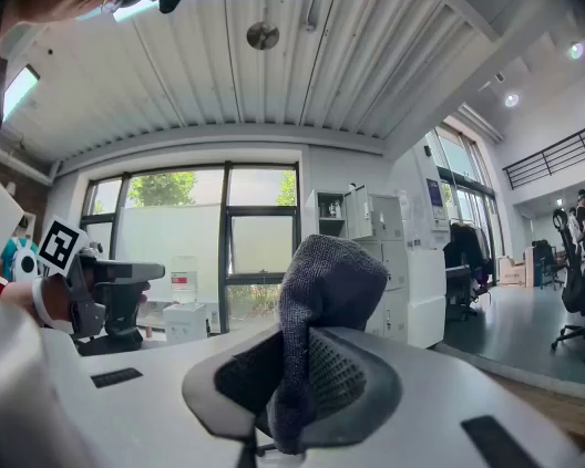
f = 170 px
distance camera to the cloth located at 327,277: 0.10 m
closer one (point 204,165, point 430,162): point 204,165
point-to-point distance the cloth located at 327,277–point 284,206: 2.14 m
farthest of point 168,263 and point 378,100: point 168,263
estimated depth of point 155,309: 1.76 m
camera-to-point 284,206 distance: 2.20 m
point 403,165 camera distance: 2.35 m
point 403,165 to point 155,309 dist: 4.24 m
